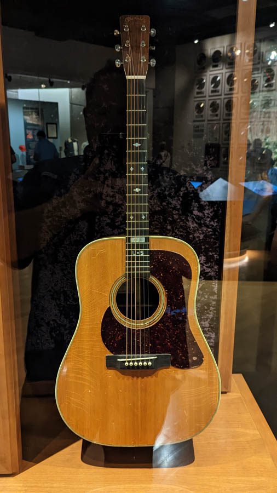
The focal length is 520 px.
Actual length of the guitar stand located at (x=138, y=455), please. 0.9 feet.
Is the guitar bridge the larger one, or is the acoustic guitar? The acoustic guitar.
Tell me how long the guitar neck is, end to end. 1.5 feet.
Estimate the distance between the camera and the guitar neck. 4.0 feet.
